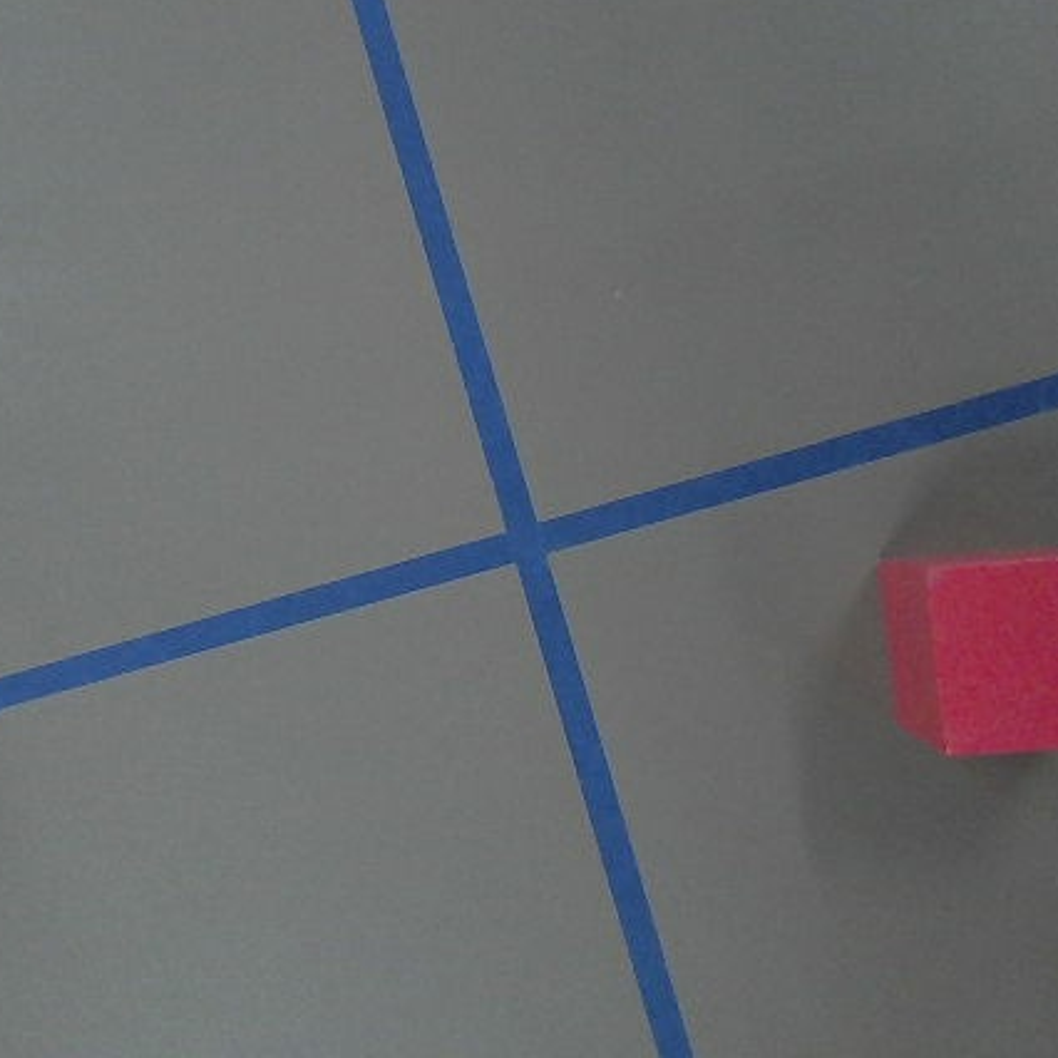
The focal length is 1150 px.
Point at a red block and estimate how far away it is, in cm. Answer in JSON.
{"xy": [1012, 646], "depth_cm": 29.6}
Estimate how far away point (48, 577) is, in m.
0.383
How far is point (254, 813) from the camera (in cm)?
37.3
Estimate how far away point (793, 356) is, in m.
0.356
